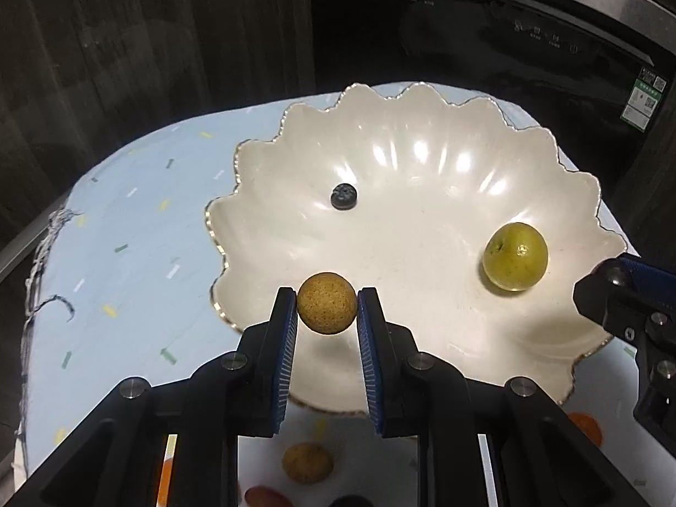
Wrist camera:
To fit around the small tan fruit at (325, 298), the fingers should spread 2.1cm.
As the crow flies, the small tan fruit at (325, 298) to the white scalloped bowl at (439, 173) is 21.6cm.
